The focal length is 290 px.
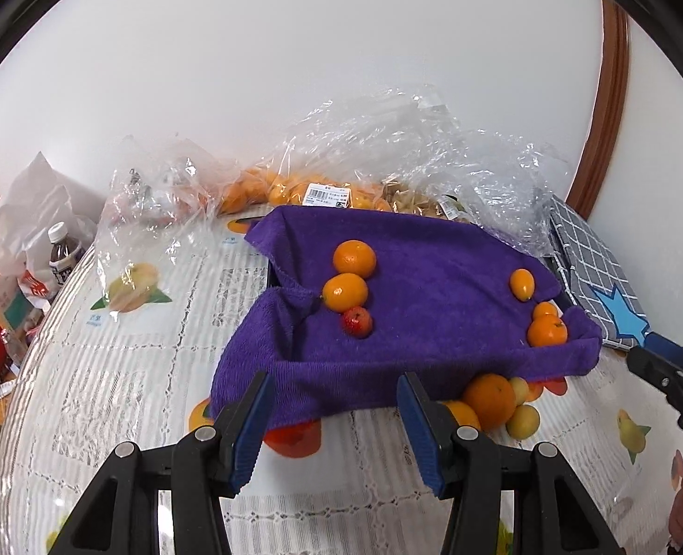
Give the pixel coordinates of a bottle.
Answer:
(64, 255)

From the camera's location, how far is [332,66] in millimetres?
354

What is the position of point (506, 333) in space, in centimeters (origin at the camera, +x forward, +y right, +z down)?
(24.4, 16.2, 5.1)

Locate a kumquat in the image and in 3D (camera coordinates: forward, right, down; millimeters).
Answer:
[522,284], at (282, 207, 4)

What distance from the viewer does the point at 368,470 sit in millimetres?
140

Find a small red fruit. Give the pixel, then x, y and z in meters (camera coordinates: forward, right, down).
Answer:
(357, 322), at (0.206, 0.012, 0.032)

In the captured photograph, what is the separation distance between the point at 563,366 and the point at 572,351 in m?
0.02

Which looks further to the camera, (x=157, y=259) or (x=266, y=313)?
(x=157, y=259)

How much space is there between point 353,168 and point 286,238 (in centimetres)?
18.9

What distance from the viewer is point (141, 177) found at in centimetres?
25.7

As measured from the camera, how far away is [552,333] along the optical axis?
0.681 ft

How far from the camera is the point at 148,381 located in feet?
0.52

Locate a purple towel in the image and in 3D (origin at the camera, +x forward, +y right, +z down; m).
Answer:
(414, 280), at (0.286, 0.075, 0.002)

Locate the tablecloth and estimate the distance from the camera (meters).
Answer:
(153,400), 0.148 meters

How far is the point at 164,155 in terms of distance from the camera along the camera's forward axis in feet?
0.89

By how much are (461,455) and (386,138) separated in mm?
420

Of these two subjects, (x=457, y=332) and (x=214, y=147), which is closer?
(x=457, y=332)

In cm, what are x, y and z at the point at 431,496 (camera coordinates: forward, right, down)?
(12.8, 5.5, 12.9)

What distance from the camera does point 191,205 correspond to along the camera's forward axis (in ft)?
0.89

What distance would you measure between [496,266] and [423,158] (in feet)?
0.62

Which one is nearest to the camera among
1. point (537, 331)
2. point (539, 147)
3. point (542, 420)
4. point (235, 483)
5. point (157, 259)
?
point (235, 483)

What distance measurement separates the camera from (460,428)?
2.88 inches
